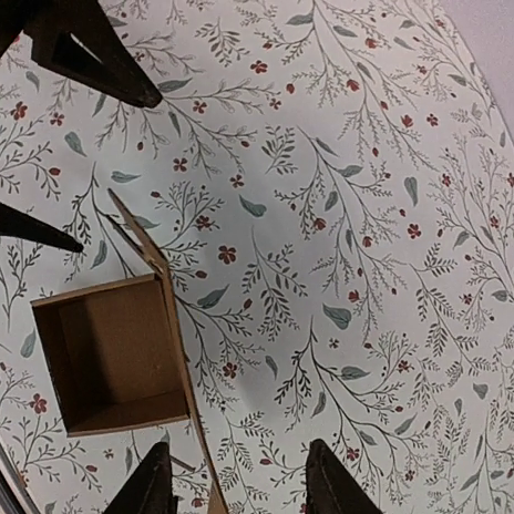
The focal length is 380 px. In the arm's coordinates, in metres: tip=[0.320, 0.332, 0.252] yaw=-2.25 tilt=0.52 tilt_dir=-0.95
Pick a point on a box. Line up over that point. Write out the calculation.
Box: at (111, 337)
Going straight down, the gripper lands at: (196, 342)
Offset right in the image ≈ -0.075 m
Offset up in the image ≈ 0.007 m
Image right, in the arm's axes = (cos(yaw), sin(yaw)) = (cos(-2.25), sin(-2.25)) = (-0.628, -0.778)
Image up, in the arm's axes = (-sin(yaw), cos(yaw)) = (0.778, -0.628)
Move = offset right × image right + offset up × image up = -0.075 × (-0.628, -0.778) + 0.007 × (0.778, -0.628) = (0.053, 0.054) m
Goal = tip + move = (0.320, 0.332) + (0.053, 0.054) = (0.373, 0.386) m
Distance to move = √(0.053² + 0.054²) = 0.076 m
Already lined up (within 0.02 m)? 0.076 ≥ 0.02, so no
